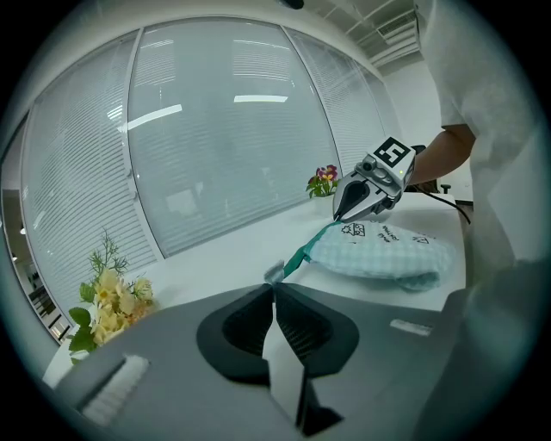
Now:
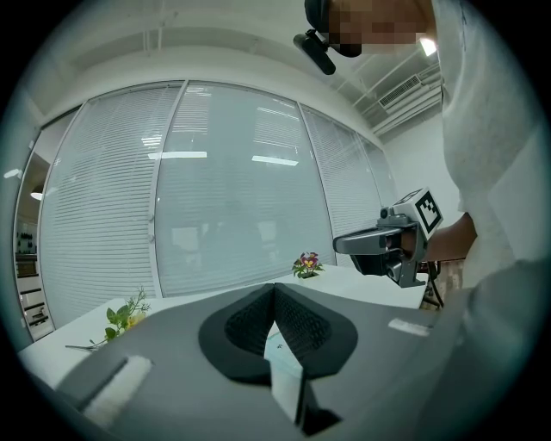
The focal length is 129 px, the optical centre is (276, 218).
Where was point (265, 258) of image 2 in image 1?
[273, 195]
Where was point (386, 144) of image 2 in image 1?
[387, 76]
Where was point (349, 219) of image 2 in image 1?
[356, 149]
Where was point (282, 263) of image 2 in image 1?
[290, 197]
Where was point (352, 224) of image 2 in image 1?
[360, 155]
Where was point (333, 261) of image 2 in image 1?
hidden
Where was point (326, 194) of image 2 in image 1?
[330, 120]
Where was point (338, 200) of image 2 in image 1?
[343, 128]
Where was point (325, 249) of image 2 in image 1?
hidden
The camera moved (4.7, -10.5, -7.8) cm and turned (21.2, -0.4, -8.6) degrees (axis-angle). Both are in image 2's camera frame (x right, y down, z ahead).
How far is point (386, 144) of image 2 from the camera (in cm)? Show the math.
Match in image 1: (387, 76)
Lens distortion: too large to triangulate
Estimated depth ≈ 205.3 cm
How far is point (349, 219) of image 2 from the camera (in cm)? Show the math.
Match in image 1: (356, 149)
Lens distortion: too large to triangulate
Estimated depth ≈ 105.0 cm
